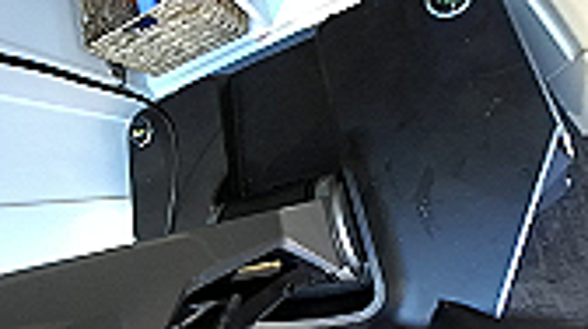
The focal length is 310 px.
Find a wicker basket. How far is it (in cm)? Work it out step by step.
Position in the image: (187, 26)
Edges: (85, 38), (236, 38)
Apparent size = 236 - 85 = 151 px
Real size ≈ 32.6 cm
Depth = focal length · real size / apparent size = 310 · 32.6 / 151 = 66.9 cm
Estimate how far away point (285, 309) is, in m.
0.425
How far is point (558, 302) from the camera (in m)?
0.551
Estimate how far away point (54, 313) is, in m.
0.098
